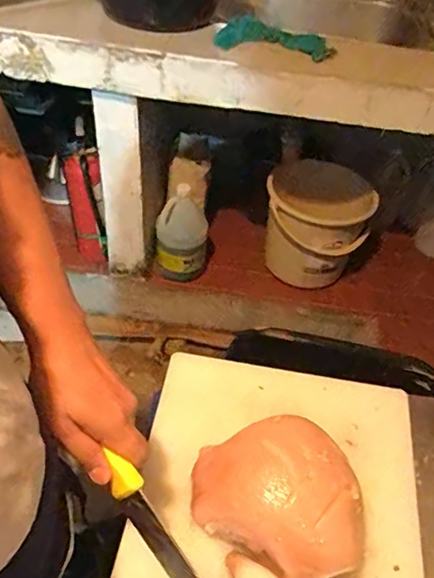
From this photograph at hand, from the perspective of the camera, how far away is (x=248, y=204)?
1813 mm

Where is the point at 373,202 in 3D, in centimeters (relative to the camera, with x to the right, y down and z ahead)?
(43.5, -23.6, 145.0)

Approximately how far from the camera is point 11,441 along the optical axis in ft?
0.993

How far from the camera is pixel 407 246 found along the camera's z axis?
5.712 feet

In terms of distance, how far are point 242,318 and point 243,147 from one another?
597 mm

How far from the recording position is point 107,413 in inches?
16.52

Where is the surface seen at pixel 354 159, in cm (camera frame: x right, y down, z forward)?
(41.6, -38.6, 159.5)

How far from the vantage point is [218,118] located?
1745 mm

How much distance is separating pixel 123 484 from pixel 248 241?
1447 mm

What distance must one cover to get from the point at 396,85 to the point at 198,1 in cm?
46.8

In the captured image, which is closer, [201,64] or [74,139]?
[201,64]

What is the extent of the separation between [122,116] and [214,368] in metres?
0.766

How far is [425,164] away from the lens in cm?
153.5

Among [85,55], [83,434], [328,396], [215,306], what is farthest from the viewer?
[215,306]

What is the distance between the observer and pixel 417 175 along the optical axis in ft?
5.148

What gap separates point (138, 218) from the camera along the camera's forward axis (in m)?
1.367

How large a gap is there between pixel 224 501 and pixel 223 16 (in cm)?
112.0

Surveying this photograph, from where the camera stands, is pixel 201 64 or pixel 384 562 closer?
pixel 384 562

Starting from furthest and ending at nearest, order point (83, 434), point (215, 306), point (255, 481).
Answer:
point (215, 306) > point (255, 481) > point (83, 434)

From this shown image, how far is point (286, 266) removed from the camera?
1.496 meters

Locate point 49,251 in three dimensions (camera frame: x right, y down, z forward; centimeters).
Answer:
(-13.4, -2.9, 42.1)

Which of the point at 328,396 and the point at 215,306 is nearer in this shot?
the point at 328,396

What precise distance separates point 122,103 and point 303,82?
39.2 cm
